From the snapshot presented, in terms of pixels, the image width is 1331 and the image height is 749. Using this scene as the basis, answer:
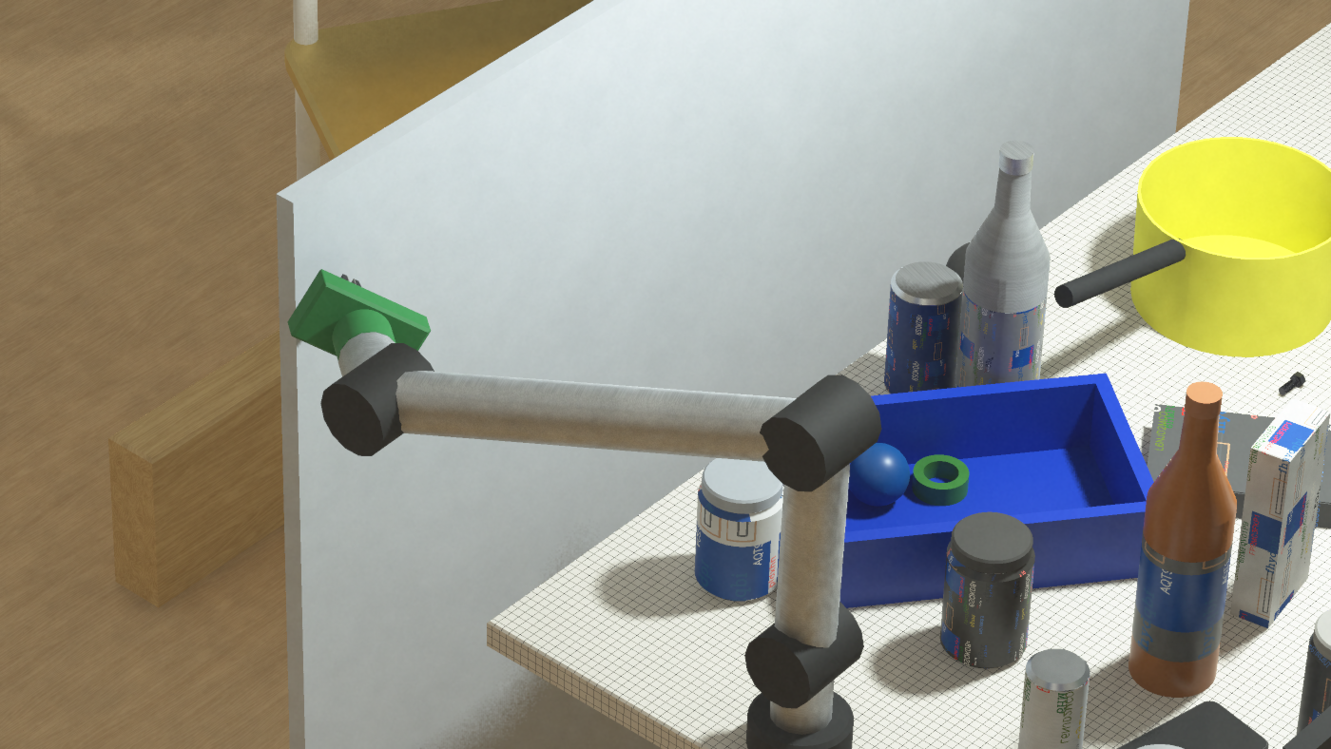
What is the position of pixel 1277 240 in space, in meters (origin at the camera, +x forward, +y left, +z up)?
(4.827, -0.589, 0.129)

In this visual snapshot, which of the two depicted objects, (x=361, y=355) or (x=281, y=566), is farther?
(x=281, y=566)

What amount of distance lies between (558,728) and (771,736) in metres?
0.799

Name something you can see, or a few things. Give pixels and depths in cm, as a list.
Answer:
- box [1280, 512]: 429.9 cm

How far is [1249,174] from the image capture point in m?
4.798

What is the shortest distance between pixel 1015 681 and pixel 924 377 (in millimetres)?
390

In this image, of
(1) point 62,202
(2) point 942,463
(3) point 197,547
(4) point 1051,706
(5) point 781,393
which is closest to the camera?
(4) point 1051,706

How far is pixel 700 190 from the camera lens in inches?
187.03

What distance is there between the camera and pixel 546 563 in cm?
481.6

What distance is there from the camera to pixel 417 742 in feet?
15.653

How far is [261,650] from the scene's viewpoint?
18.483ft

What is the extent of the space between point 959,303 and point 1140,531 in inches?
11.96

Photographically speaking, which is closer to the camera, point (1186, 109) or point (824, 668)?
point (824, 668)

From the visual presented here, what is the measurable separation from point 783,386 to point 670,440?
0.987 m

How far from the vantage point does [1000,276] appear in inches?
175.67

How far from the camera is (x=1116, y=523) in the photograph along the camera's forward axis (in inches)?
172.62

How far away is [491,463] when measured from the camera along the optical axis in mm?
4666

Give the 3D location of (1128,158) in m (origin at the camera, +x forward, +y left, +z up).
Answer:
(5.406, -0.499, 0.233)
